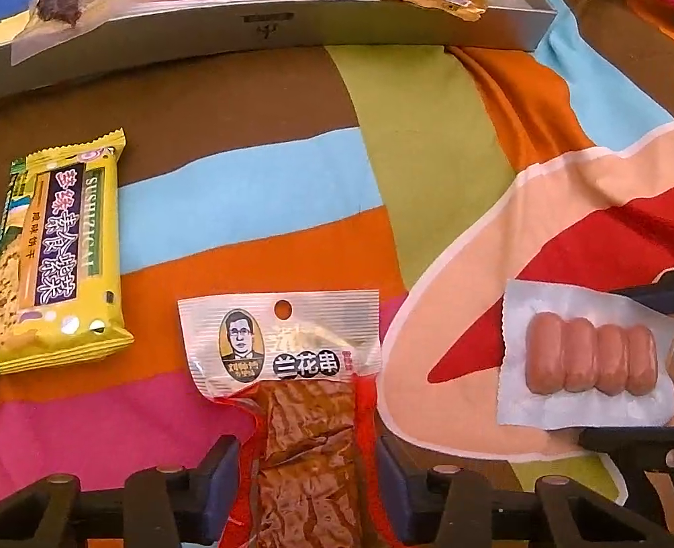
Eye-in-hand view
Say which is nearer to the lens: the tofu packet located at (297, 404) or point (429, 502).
Point (429, 502).

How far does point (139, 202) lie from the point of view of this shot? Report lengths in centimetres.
Around 18.6 centimetres.

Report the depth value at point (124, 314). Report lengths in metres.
Around 0.166 metres.

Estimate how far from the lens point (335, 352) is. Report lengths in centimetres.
Around 18.5 centimetres.

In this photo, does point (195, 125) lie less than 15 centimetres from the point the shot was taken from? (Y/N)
N.

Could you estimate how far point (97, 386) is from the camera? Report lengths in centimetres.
Around 15.5 centimetres.

